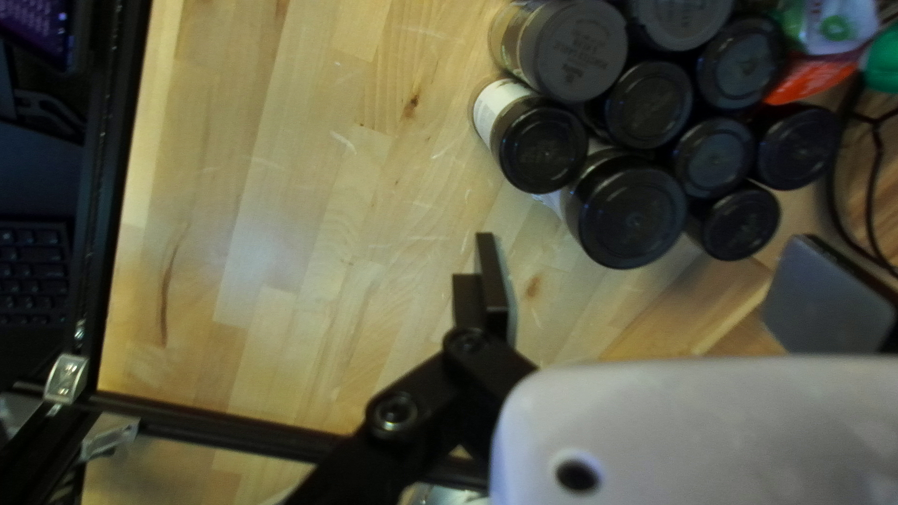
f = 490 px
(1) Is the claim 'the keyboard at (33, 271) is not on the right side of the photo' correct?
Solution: Yes.
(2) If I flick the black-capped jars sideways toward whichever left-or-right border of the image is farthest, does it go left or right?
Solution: Left.
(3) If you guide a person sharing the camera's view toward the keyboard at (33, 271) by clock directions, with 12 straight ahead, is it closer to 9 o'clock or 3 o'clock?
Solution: 9 o'clock.
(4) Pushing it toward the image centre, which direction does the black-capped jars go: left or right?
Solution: Left.
